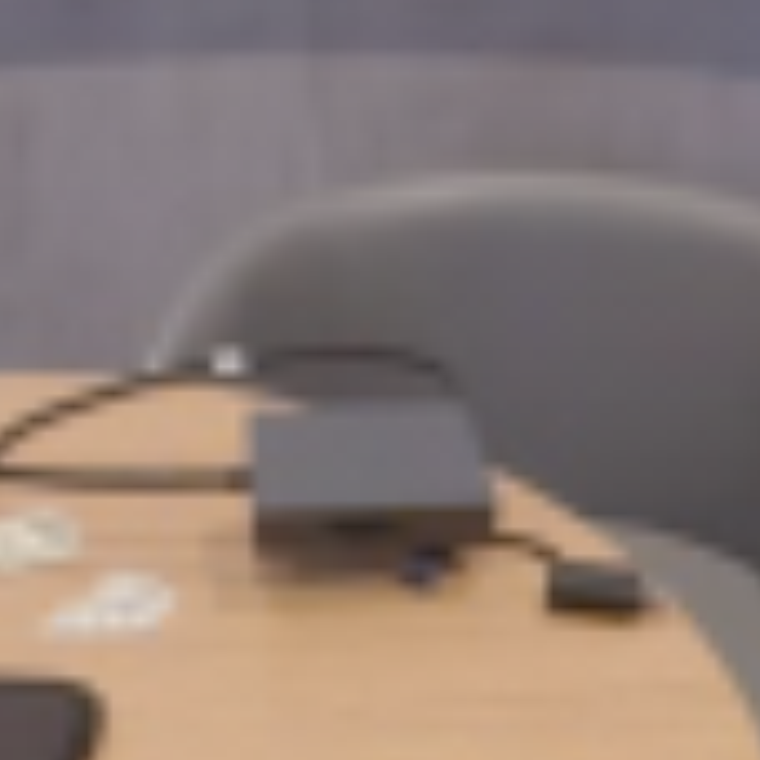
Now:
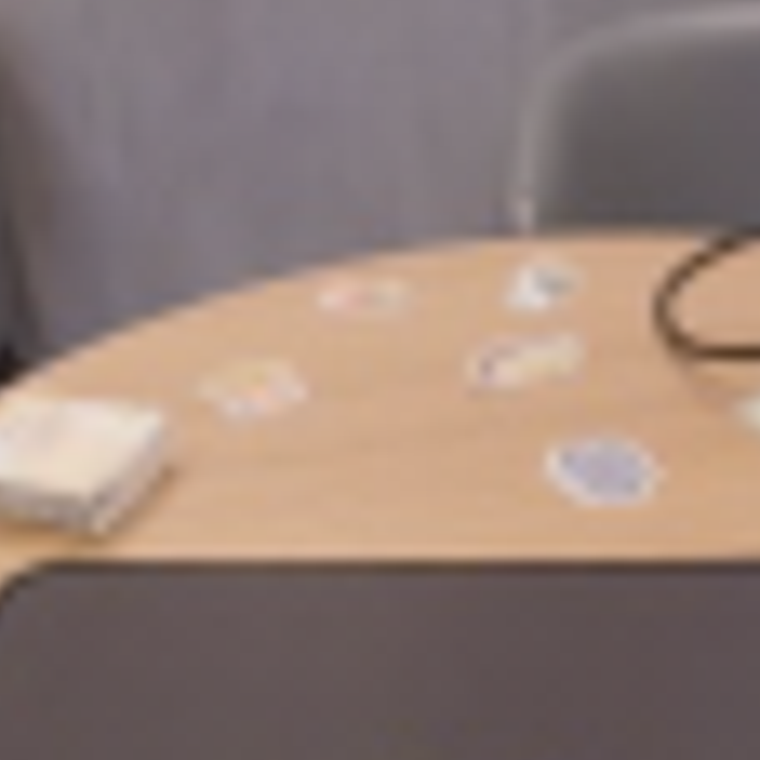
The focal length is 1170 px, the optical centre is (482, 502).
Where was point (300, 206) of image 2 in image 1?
[90, 362]
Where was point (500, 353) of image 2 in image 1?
out of view
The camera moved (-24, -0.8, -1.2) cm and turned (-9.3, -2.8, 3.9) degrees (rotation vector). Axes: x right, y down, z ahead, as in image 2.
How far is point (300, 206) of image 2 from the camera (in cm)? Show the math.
In image 1: (90, 362)
Lens distortion: too large to triangulate
Depth ≈ 152.0 cm
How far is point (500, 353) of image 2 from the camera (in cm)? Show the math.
In image 1: out of view, so can't triangulate
Depth ≈ 42.4 cm
